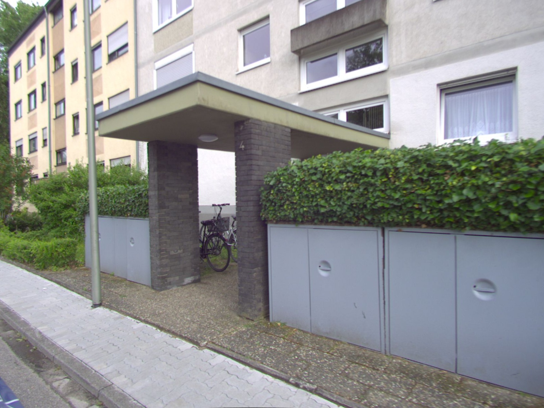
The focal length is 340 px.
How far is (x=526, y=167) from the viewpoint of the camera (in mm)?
2351

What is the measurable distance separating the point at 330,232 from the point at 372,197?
2.58ft

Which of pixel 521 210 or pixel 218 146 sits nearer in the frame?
pixel 521 210

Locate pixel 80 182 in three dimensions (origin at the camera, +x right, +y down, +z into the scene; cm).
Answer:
(-577, -63, 991)

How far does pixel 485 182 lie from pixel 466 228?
0.36m

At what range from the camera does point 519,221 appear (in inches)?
94.0

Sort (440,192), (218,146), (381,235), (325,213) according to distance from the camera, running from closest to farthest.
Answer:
(440,192), (381,235), (325,213), (218,146)

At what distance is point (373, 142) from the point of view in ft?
21.0

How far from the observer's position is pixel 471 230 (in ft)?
8.55

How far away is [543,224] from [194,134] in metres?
3.74

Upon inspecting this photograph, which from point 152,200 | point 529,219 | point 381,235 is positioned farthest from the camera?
point 152,200

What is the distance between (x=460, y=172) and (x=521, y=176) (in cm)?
37

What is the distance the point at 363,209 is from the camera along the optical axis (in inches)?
120

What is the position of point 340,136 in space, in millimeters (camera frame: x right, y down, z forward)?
(1079, -1030, 5415)

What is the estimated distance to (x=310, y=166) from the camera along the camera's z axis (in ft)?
11.4

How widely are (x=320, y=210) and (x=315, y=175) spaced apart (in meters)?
0.34

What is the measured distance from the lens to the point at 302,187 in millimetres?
3442

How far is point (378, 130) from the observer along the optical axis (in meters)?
6.81

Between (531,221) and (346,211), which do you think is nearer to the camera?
(531,221)

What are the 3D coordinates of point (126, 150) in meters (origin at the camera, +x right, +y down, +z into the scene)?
(-6.12, -2.20, 13.94)

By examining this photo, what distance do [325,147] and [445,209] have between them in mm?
3771

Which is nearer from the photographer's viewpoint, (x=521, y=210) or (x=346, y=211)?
(x=521, y=210)

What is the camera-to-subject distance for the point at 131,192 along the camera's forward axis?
5.85 m
